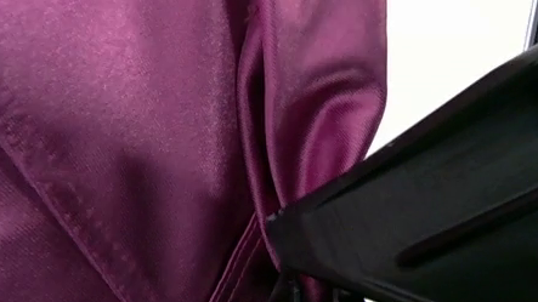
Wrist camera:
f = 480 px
side-to-side offset of the point at (x=108, y=102) from fingertips
In inches, please.
=> 1.7 inches to the left
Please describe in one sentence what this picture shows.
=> The picture is a close view of shiny purple fabric with folds and seams, with a black gripper finger reaching in from the right against a white background.
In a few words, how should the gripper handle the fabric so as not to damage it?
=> Pinch a fold gently, without tugging.
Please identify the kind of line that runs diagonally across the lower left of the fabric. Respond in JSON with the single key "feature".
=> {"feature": "stitched seam"}
